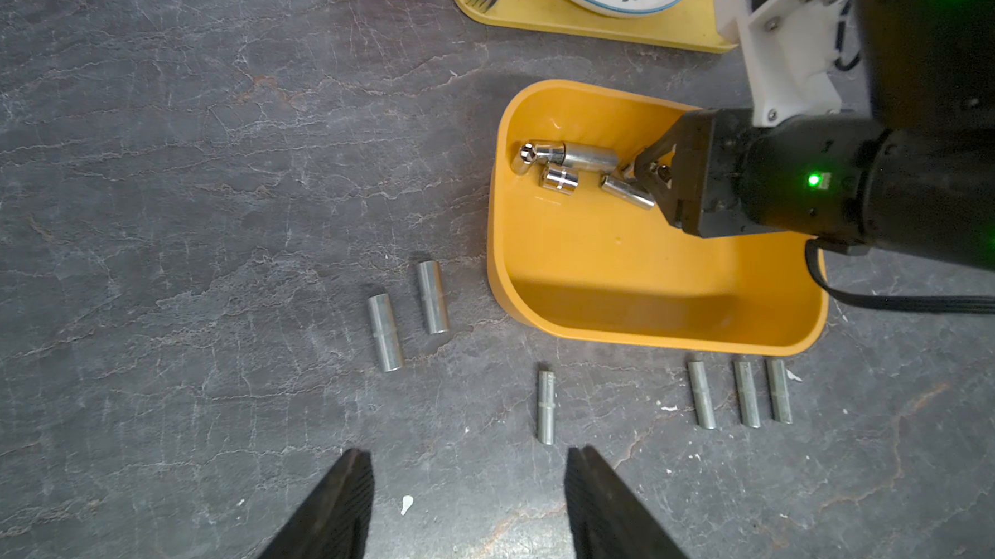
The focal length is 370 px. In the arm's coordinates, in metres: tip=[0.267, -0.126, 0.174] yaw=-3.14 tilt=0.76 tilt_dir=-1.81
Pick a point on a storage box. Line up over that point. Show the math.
Storage box: pixel (661, 341)
Going straight down, the gripper lands at: (414, 398)
Gap right in the image ≈ 0.145 m
Gap up in the image ≈ 0.034 m
Image right, in the arm's axes = (cos(yaw), sin(yaw)) = (cos(-3.14), sin(-3.14)) = (-1.000, -0.002)
Image up, in the arm's axes = (-sin(yaw), cos(yaw)) = (0.002, -1.000)
Move = gap right * image right + gap up * image up = 0.145 * (-1.000, -0.002) + 0.034 * (0.002, -1.000) = (-0.145, -0.034) m
Target = tip + move = (0.267, -0.126) + (-0.145, -0.034) = (0.122, -0.160) m
Distance to move = sqrt((-0.145)^2 + (-0.034)^2) = 0.149 m
Lined up before the move (within 0.02 m)? 0.149 >= 0.02, so no
